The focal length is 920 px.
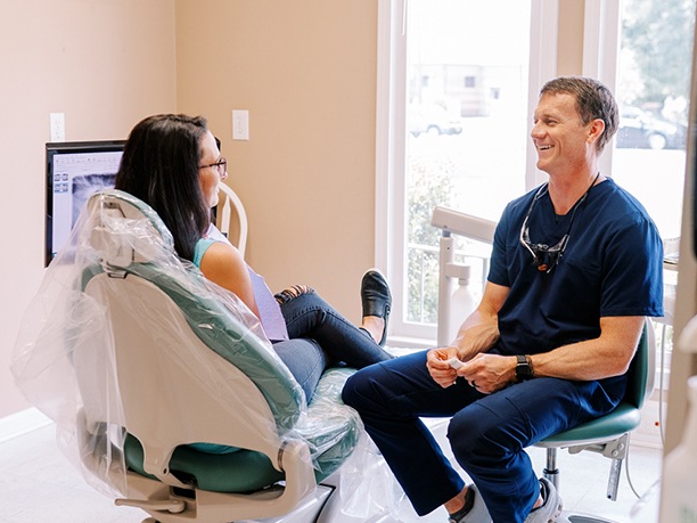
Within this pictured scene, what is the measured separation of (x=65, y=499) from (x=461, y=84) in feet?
6.47

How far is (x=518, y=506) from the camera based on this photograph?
200cm

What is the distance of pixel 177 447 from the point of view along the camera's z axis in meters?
1.85

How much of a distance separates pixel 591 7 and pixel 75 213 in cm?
180

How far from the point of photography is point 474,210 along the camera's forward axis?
11.3ft

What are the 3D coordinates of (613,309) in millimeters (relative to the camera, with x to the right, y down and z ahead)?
(575, 104, 1997)

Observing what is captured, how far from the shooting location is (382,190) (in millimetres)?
3540

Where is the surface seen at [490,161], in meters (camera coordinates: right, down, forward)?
(0.52, -0.37, 3.39)

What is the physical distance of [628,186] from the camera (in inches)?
123

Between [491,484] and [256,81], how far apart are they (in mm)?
2244

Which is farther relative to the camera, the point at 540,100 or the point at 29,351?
the point at 540,100

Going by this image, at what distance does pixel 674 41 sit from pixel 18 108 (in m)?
2.20

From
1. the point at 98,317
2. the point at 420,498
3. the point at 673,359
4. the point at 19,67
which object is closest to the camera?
the point at 673,359

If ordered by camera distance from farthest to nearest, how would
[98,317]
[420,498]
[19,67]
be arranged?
[19,67], [420,498], [98,317]

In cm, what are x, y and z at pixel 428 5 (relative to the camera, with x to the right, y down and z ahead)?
(30, -96, 344)

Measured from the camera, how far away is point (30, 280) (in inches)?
129

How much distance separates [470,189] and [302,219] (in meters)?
0.70

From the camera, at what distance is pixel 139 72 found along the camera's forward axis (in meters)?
3.73

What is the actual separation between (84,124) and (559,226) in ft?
6.68

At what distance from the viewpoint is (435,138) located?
3.49 metres

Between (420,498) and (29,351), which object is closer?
(29,351)

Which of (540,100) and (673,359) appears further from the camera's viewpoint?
(540,100)

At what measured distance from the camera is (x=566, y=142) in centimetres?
213
